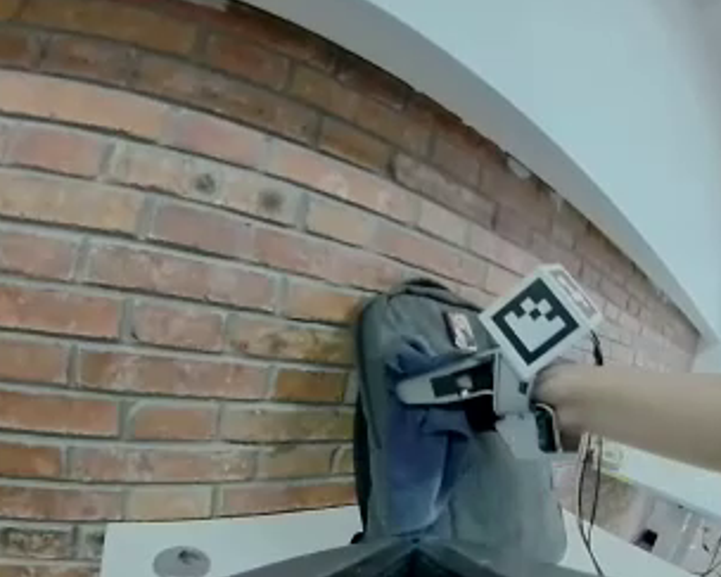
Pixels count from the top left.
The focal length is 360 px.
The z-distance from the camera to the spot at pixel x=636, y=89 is 0.702 m.
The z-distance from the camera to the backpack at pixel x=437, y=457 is 0.311 m.
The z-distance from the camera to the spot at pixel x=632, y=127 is 0.680 m.
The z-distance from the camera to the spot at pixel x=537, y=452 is 0.258 m.
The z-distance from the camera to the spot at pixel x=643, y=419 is 0.222 m.
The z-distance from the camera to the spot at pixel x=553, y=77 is 0.526 m.
